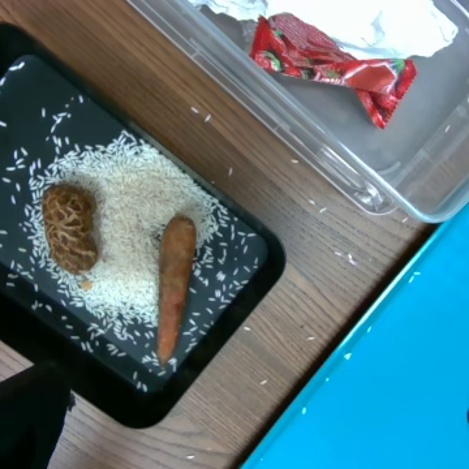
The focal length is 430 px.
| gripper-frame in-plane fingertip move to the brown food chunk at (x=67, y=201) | left: 5.8 inches and down: 1.6 inches |
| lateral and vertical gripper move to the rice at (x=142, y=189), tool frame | left: 4.0 inches and down: 1.7 inches |
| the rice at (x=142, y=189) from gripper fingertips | 10.6 inches |
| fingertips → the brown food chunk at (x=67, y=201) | 10.5 inches |
